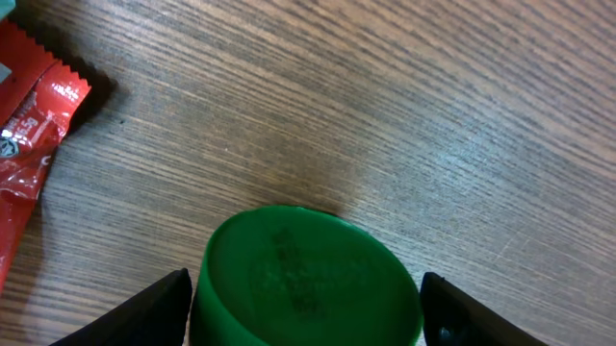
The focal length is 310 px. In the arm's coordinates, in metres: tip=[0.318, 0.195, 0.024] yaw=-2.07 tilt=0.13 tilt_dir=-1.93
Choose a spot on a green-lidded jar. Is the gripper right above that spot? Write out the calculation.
Green-lidded jar: at (304, 284)
Going straight down, the gripper lands at: (304, 286)
Gap right in the image ≈ 0.000 m
Gap up in the image ≈ 0.006 m
Image right, in the arm's axes = (cos(yaw), sin(yaw)) = (cos(-2.07), sin(-2.07)) = (-0.479, -0.878)
Image up, in the arm's axes = (-sin(yaw), cos(yaw)) = (0.878, -0.479)
Move = gap right × image right + gap up × image up = 0.000 × (-0.479, -0.878) + 0.006 × (0.878, -0.479) = (0.005, -0.003) m
New position = tip + move = (0.318, 0.195) + (0.005, -0.003) = (0.323, 0.192) m
Length of the move = √(0.005² + (-0.003)²) = 0.006 m
Lined up (within 0.02 m)? 0.006 < 0.02, so yes
